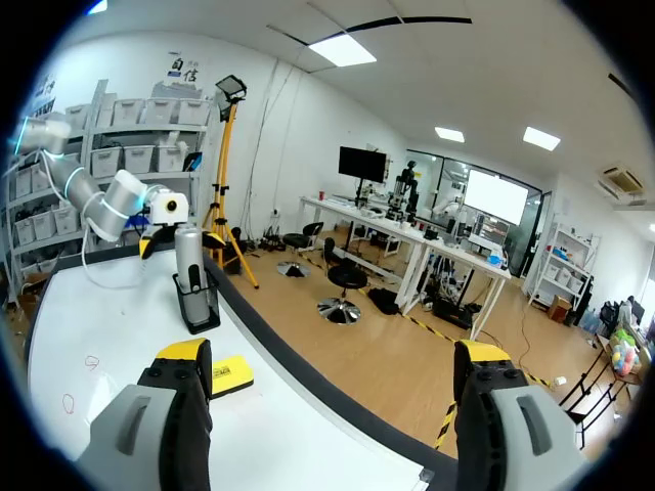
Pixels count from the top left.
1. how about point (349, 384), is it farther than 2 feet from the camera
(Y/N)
Y
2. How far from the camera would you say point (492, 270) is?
4.2 feet
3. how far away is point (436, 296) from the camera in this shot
7.5 feet
